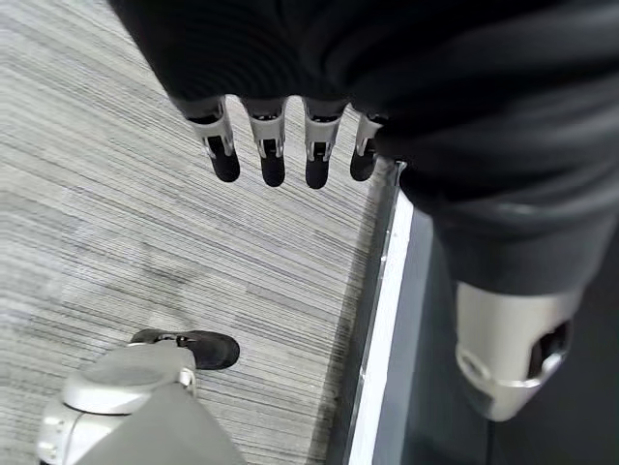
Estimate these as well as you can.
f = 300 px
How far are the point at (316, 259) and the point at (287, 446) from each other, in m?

0.393 m.

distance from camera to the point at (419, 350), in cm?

60.8 cm.

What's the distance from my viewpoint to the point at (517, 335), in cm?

6.1 cm.

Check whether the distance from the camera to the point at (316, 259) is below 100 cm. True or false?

True.

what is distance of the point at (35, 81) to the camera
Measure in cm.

54.8 cm.

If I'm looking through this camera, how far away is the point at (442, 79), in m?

0.046 m.

